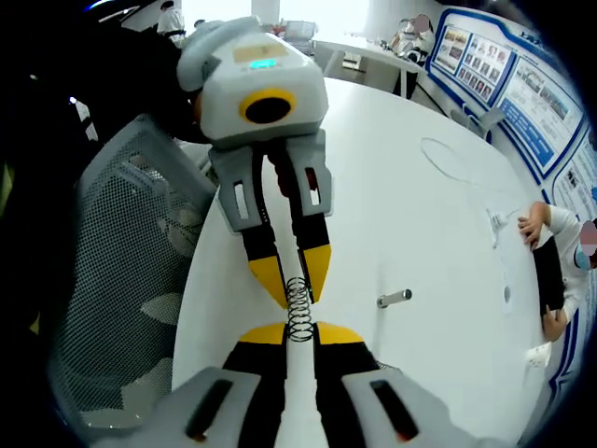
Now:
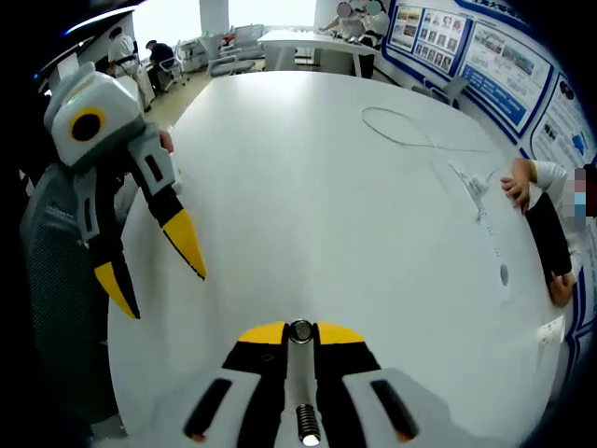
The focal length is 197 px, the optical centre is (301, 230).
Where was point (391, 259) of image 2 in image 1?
[437, 263]
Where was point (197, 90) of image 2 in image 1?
hidden
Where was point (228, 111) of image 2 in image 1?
hidden
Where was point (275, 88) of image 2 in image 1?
[350, 100]
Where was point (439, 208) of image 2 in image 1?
[470, 233]
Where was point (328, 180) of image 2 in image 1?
[401, 197]
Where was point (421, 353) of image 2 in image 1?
[448, 333]
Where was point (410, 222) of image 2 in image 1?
[451, 240]
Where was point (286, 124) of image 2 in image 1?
[367, 141]
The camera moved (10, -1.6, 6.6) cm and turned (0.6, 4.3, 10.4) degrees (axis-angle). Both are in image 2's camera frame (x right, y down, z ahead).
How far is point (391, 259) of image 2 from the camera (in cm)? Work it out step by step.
In image 1: (437, 263)
Lens distortion: too large to triangulate
Depth by eye ≈ 20.1 cm
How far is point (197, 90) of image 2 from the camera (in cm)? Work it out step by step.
In image 1: hidden, so can't triangulate
Depth by eye ≈ 219.7 cm
